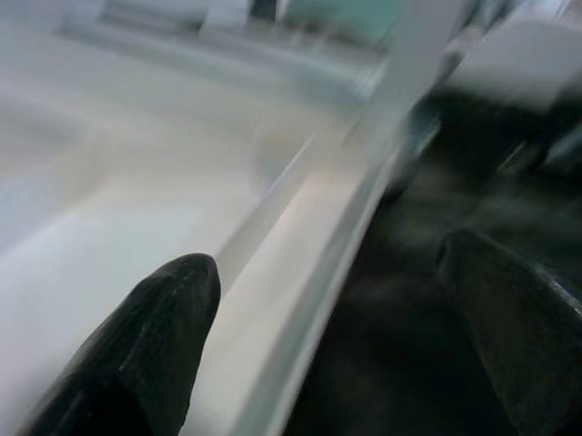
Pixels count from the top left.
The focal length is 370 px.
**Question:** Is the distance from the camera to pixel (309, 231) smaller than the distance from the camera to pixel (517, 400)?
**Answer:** no

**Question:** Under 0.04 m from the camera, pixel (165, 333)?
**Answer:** no

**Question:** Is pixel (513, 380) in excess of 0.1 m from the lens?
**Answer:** no

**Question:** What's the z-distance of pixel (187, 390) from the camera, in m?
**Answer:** I'd estimate 0.076 m.

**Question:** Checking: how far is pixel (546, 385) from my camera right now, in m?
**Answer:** I'd estimate 0.065 m.

